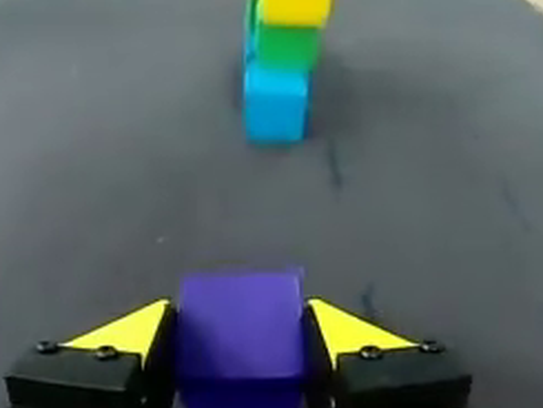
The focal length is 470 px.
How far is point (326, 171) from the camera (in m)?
0.224
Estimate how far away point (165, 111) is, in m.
0.264
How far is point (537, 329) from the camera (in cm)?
14.7
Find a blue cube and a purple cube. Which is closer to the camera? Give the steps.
Blue cube: at (273, 96), depth: about 22.9 cm
Purple cube: at (238, 318), depth: about 10.1 cm
Comparison: 10.1 < 22.9
Closer: purple cube
